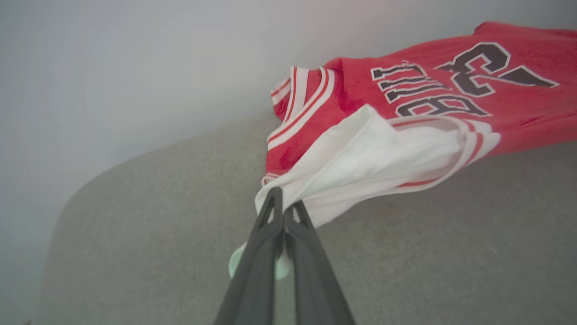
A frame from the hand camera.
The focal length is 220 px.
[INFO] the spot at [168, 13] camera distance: 26.3 cm.
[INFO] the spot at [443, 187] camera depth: 16.6 cm.
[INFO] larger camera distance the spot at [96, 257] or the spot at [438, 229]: The spot at [96, 257].
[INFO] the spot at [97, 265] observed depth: 20.7 cm.
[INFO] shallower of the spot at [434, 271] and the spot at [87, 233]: The spot at [434, 271].
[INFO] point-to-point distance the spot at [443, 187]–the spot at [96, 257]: 32.4 cm.
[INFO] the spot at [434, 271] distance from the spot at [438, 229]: 2.8 cm.
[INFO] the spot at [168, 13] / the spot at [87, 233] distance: 27.0 cm.
